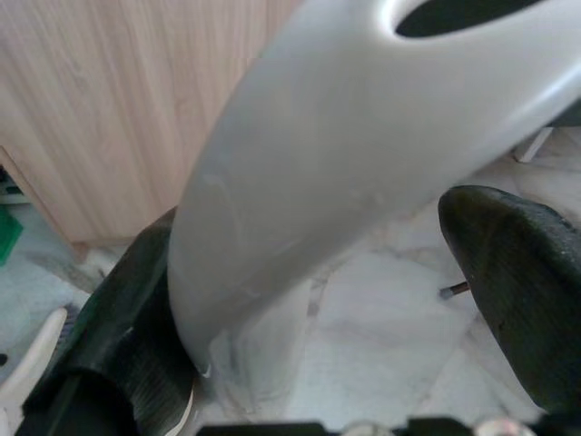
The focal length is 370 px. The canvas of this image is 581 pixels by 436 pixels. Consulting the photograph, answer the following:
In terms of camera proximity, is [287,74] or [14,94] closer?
[287,74]

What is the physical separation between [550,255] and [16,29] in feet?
2.110

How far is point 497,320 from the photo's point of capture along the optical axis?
0.076 metres

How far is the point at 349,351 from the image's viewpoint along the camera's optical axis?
80.1 centimetres

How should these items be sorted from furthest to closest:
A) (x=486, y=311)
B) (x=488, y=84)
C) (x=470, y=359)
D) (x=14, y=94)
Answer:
1. (x=470, y=359)
2. (x=14, y=94)
3. (x=486, y=311)
4. (x=488, y=84)

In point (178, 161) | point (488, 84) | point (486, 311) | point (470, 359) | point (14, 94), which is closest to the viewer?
point (488, 84)

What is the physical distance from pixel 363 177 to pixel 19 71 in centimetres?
65.1

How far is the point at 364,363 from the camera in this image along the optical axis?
2.582ft

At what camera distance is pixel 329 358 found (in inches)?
31.04

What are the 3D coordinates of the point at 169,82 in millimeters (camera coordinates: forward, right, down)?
(570, -188, -211)

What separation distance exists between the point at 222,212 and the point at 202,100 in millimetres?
579

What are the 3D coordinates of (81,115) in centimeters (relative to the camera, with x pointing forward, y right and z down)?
(59.4, -34.0, -16.5)

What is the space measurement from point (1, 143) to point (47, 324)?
0.404m

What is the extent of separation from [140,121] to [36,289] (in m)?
0.523

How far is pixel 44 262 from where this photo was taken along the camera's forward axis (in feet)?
2.930

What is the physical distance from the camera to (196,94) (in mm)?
592

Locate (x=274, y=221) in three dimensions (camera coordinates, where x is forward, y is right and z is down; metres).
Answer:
(0.066, -0.003, 0.001)

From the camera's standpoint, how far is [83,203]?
74.5 centimetres

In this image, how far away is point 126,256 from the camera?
0.072m

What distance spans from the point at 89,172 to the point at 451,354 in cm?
84.4

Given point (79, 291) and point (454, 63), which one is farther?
point (79, 291)

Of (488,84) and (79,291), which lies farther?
(79,291)

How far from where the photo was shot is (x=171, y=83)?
572 mm
